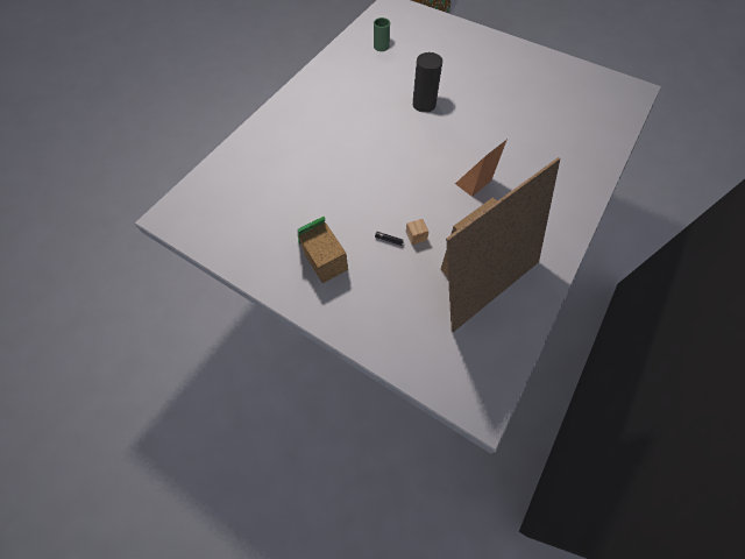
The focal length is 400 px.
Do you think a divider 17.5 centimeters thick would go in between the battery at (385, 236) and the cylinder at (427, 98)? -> yes
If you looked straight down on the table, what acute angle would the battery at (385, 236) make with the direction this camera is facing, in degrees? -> 68 degrees
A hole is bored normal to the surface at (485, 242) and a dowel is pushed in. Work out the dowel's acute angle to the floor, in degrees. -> 16 degrees
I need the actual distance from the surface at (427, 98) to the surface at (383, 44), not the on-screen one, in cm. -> 19.9 centimeters
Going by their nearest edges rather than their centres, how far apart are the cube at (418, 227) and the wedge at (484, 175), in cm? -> 10.5 centimeters
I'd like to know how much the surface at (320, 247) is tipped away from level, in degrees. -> 0 degrees
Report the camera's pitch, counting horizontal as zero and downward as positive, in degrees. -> 63 degrees
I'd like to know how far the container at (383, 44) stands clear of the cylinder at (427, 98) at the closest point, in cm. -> 15.4 centimeters
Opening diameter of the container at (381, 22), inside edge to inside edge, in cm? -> 2.8 centimeters
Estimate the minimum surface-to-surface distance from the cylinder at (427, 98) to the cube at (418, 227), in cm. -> 26.0 centimeters
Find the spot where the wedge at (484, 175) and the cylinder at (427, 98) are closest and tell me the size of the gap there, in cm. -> 15.5 centimeters
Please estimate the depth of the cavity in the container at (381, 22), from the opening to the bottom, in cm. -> 4.5 centimeters
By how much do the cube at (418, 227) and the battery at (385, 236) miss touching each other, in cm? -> 1.0 centimeters
